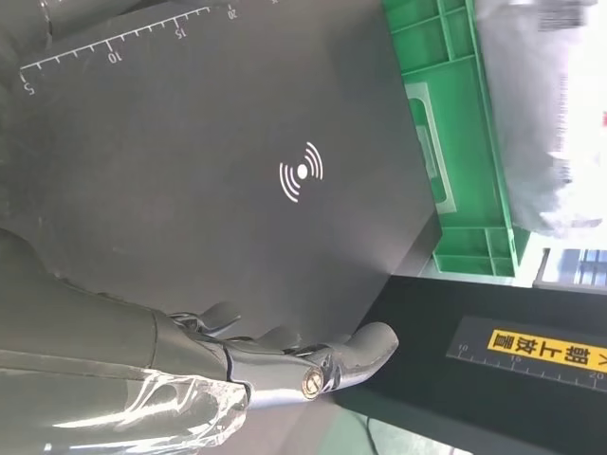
Pick the farther one: the surface at (27, 159) or the surface at (117, 278). Tell me briefly.
The surface at (117, 278) is farther.
Determine the distance from the surface at (182, 158) to the surface at (526, 187). Measure in cm. A rough figure will do. Tell me briefly.
Around 37 cm, point to point.
Who's closer to the camera, the surface at (513, 97) or the surface at (123, 266)? Tell me briefly.
I'd say the surface at (123, 266).
How far does the surface at (27, 159) sit from the surface at (123, 266) (cm)? A rough figure will do. Tell me briefly.
Looks like 7 cm.
quick check: the surface at (182, 158) or the surface at (103, 214) closer to cam? Tell me briefly.
the surface at (103, 214)
